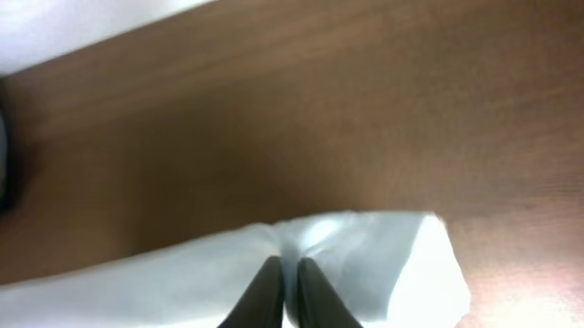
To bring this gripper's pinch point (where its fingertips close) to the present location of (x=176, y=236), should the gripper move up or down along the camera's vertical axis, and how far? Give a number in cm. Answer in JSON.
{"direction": "down", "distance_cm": 7.8}

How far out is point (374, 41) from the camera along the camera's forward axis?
42.2cm

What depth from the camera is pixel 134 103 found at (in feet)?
1.623

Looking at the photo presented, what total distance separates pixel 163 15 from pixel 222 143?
0.248 meters

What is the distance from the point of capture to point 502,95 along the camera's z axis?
37.9 centimetres

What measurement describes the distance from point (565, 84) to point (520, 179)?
0.433 feet

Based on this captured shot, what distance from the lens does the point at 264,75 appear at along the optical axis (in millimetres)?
451

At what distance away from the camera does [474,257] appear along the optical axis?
1.199 feet

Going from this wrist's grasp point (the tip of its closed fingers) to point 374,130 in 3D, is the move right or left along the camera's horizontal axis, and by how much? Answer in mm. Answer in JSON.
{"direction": "right", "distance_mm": 118}

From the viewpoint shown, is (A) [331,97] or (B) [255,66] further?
(B) [255,66]

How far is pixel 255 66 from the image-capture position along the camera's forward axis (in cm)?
45.6

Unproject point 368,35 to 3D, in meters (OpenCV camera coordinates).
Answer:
(0.114, -0.184, 0.425)

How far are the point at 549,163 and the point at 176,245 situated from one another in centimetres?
51.7

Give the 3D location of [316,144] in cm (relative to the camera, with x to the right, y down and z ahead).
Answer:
(3.8, -2.6, 42.3)

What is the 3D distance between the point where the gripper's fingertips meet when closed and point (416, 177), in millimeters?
340

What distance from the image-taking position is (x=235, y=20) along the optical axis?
0.471m

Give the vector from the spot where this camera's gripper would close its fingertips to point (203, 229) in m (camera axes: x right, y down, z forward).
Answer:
(-0.130, 0.065, 0.351)

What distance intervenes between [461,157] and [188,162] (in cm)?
38.9

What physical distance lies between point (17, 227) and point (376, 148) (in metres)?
0.625

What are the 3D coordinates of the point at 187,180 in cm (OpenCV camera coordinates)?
(-15.8, 2.8, 46.0)

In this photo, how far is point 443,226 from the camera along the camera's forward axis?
376mm

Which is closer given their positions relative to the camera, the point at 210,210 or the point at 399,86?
the point at 399,86

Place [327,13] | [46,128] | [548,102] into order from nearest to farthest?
[548,102], [327,13], [46,128]

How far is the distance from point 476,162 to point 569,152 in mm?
103

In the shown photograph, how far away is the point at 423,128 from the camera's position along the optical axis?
0.395 metres

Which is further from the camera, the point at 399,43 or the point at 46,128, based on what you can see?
the point at 46,128

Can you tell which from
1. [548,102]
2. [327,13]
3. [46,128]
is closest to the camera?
[548,102]
